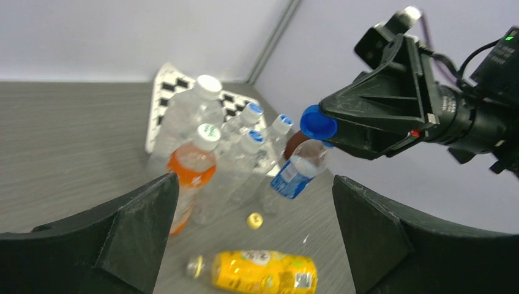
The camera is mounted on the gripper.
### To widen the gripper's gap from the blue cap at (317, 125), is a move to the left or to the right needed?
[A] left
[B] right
[A]

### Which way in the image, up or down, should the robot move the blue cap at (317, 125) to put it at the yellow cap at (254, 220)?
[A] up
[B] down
[B]

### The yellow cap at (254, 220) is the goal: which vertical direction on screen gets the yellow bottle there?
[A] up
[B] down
[A]

